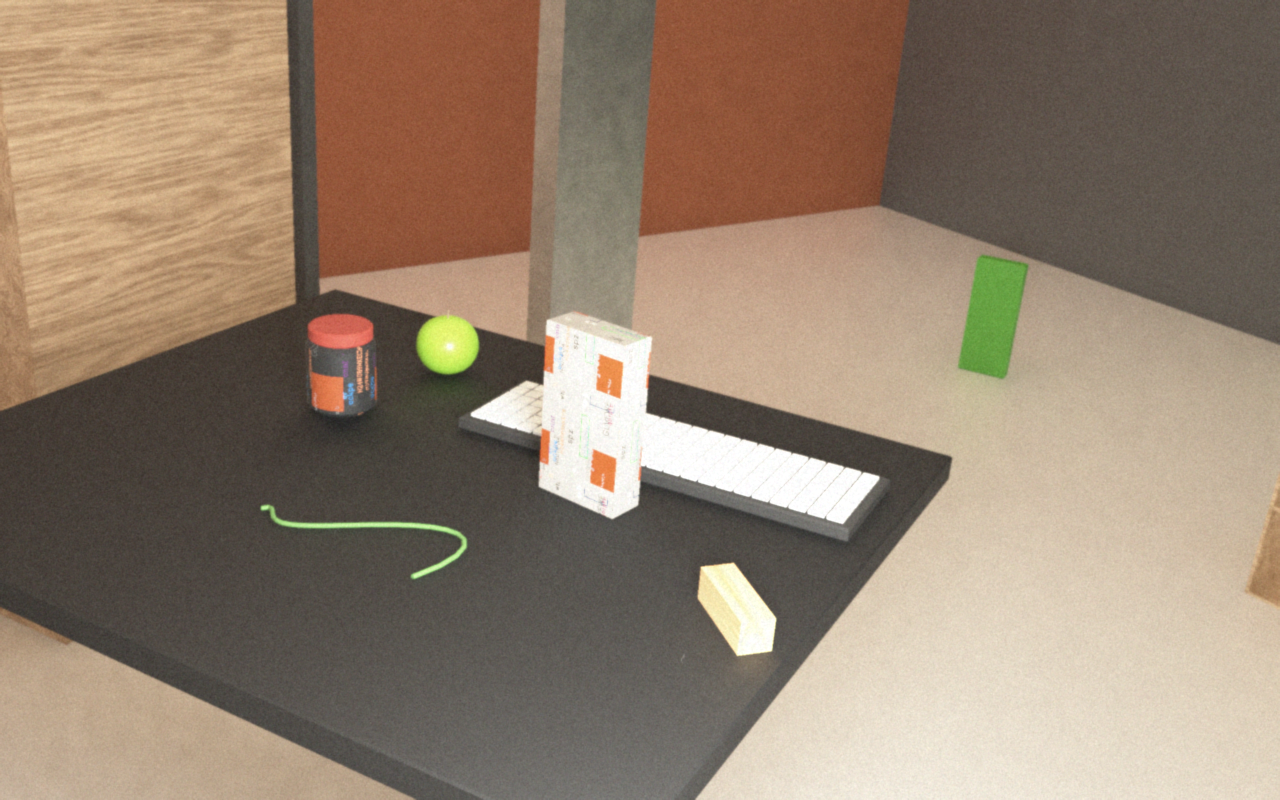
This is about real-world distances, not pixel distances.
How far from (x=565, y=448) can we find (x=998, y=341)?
262.3 cm

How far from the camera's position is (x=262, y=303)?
2414 millimetres

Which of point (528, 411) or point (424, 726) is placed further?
point (528, 411)

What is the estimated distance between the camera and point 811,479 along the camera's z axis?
4.309 ft

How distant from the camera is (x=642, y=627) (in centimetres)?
107.1

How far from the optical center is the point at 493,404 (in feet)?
4.660

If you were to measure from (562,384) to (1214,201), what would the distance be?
3.598 meters

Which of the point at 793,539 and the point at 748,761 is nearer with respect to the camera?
the point at 793,539

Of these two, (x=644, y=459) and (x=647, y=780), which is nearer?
(x=647, y=780)

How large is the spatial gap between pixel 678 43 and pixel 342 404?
3384 millimetres

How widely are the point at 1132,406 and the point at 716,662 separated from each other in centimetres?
282.8

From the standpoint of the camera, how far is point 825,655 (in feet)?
7.686

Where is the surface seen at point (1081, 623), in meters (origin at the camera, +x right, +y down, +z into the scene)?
(0.839, 0.425, 2.506)

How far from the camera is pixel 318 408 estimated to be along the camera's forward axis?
4.579 feet

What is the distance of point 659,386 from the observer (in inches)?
60.87

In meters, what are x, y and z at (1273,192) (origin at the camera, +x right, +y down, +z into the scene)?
(1.948, -0.638, 4.053)

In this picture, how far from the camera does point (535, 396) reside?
1449mm
